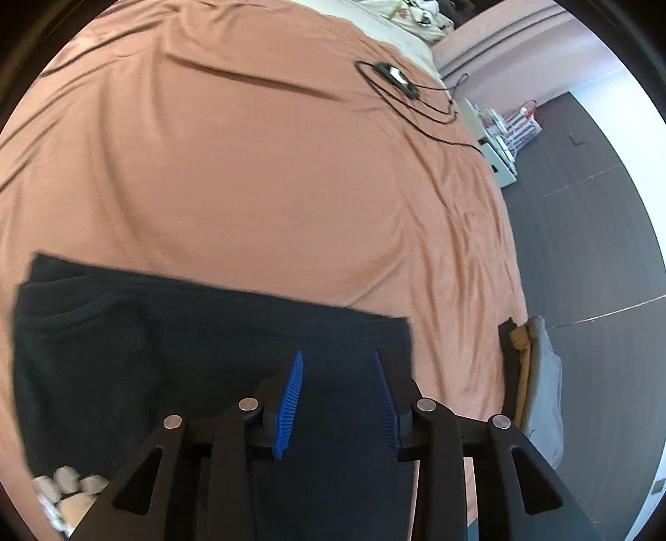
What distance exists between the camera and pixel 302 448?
0.433 ft

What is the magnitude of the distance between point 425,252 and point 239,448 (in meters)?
0.268

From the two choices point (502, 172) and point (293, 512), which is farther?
point (502, 172)

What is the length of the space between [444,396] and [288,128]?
0.317m

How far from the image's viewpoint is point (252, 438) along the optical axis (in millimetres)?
64

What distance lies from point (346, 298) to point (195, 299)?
116 millimetres

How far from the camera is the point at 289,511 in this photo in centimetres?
10.9

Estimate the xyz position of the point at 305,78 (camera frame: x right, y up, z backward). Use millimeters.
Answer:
(-35, 240, -257)

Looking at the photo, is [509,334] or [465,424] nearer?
[465,424]

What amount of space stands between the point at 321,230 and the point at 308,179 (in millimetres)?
52

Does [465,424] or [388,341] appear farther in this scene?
[388,341]

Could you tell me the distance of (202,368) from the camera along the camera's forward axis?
0.383 feet

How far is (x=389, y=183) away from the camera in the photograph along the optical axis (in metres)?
0.286

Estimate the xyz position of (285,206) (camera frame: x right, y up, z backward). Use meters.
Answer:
(-0.037, 0.051, -0.199)

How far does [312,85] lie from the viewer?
260mm

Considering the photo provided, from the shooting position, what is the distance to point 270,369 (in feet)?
0.452

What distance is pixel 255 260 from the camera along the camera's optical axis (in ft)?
0.567

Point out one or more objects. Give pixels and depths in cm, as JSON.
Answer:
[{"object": "black garment", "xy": [165, 354], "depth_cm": 10.7}, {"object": "orange-brown bed cover", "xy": [249, 187], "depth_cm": 18.6}]
